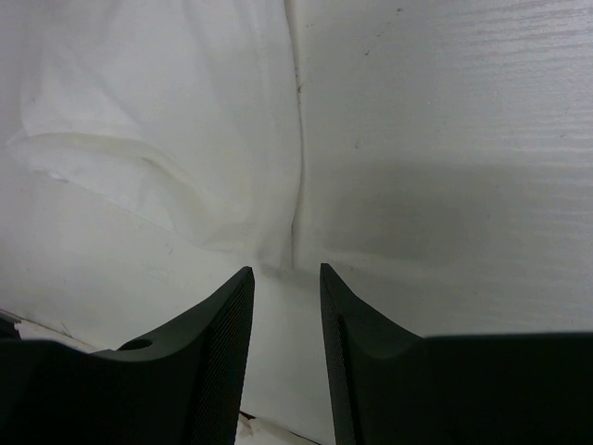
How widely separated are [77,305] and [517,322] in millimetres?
301

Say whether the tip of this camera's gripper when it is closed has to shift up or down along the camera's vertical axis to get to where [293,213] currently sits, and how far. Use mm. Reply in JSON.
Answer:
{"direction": "up", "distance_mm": 25}

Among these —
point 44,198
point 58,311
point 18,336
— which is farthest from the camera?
point 18,336

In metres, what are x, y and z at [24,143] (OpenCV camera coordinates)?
(-0.198, -0.060, 0.260)

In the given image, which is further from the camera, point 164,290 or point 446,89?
point 164,290

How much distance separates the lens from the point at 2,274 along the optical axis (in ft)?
1.143

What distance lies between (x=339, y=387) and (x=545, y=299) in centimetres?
7.9

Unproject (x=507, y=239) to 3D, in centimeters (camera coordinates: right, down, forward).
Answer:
(7.2, 0.5, 12.4)

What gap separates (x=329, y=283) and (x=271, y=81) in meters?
0.089

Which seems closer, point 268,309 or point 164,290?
point 268,309

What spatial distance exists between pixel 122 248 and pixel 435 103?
0.205 m

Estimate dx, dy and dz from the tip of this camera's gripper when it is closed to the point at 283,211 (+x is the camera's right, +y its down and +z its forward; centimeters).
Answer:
(-0.1, -2.6, 1.8)

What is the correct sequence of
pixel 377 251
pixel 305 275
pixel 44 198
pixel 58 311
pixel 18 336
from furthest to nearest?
pixel 18 336 > pixel 58 311 > pixel 44 198 > pixel 305 275 > pixel 377 251

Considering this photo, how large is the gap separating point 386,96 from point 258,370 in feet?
0.505

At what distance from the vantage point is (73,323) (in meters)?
0.297

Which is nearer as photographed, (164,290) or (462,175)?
(462,175)

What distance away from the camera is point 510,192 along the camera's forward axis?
12.0 cm

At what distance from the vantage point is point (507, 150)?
11.7 cm

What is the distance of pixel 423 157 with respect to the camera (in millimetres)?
131

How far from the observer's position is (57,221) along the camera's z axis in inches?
10.66

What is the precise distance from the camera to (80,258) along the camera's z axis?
268mm

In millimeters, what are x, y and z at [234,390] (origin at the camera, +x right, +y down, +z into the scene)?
(-19, 51, 111)

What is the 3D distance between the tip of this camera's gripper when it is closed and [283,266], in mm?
25

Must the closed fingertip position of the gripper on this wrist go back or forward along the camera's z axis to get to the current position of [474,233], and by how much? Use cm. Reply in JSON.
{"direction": "back", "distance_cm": 2.1}

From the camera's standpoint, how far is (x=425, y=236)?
0.137 metres

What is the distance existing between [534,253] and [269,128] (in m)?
0.112

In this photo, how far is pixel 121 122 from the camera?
0.671 feet
